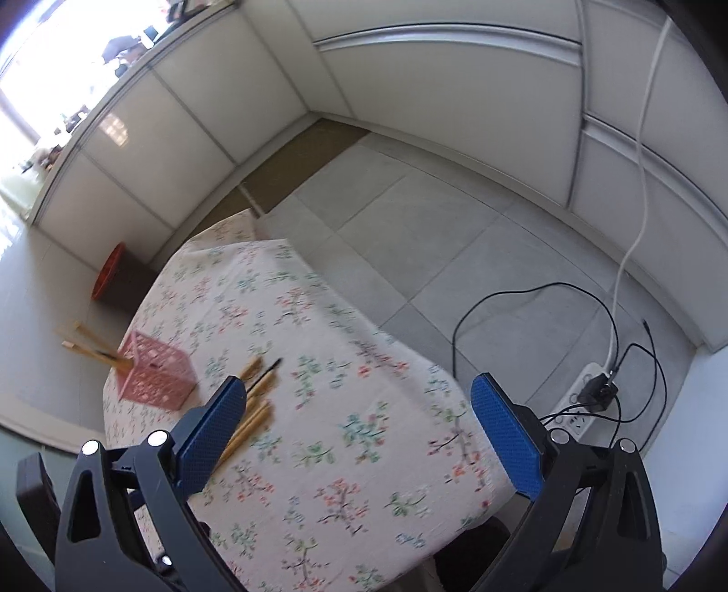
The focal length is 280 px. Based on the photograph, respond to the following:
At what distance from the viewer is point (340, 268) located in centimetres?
66.6

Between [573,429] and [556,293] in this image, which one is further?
[556,293]

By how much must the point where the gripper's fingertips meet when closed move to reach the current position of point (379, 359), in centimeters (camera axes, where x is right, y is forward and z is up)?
(1.8, 13.6, -1.9)

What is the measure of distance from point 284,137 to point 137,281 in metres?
0.880

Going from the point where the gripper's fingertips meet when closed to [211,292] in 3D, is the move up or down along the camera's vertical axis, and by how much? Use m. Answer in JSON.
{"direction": "up", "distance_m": 0.050}

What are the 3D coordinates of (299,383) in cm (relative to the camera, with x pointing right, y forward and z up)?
(-6.0, 27.1, -8.3)

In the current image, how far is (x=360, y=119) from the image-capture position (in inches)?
32.15

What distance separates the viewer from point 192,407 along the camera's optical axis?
31.7cm

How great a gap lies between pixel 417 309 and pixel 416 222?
0.223m

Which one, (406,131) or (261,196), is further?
(261,196)

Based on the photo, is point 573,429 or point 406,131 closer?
point 573,429

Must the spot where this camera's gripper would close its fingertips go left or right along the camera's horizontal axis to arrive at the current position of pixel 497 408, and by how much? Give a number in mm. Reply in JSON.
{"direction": "right", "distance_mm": 47}

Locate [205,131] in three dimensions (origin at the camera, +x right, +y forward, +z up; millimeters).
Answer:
(-620, 850, 682)

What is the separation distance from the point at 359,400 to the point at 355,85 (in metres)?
0.817

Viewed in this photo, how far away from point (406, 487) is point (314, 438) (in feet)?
0.317

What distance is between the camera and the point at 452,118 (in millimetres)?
480

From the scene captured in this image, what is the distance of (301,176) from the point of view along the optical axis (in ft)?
3.066

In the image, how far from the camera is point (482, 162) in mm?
527

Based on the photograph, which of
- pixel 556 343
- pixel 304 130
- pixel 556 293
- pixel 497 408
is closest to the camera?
pixel 497 408

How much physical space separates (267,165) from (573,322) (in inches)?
48.54

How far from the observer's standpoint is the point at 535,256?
48.6 cm

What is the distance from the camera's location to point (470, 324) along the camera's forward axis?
19.22 inches

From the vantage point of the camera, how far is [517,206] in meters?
0.549

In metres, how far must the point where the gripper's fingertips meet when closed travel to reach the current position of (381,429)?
0.118

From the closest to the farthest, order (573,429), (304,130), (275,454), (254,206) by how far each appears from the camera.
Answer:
(275,454) → (573,429) → (254,206) → (304,130)

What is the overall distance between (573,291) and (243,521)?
2.089 feet

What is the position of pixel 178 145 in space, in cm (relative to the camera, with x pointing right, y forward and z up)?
(-72.2, 81.8, 61.8)
